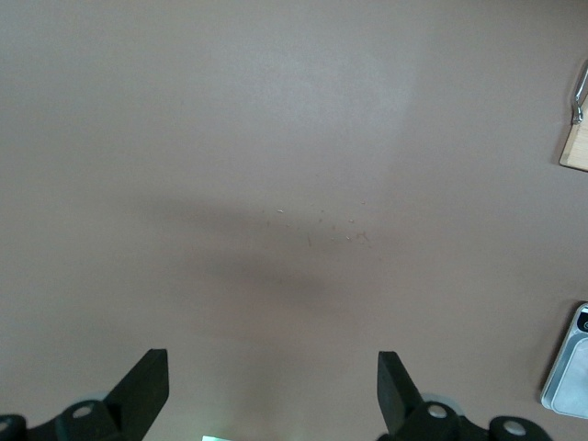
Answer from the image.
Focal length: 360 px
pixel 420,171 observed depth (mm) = 537
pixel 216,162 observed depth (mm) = 527
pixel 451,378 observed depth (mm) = 618
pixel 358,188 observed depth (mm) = 541
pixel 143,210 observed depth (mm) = 541
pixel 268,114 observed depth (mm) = 514
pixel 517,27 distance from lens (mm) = 495
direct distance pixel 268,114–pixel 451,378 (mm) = 539
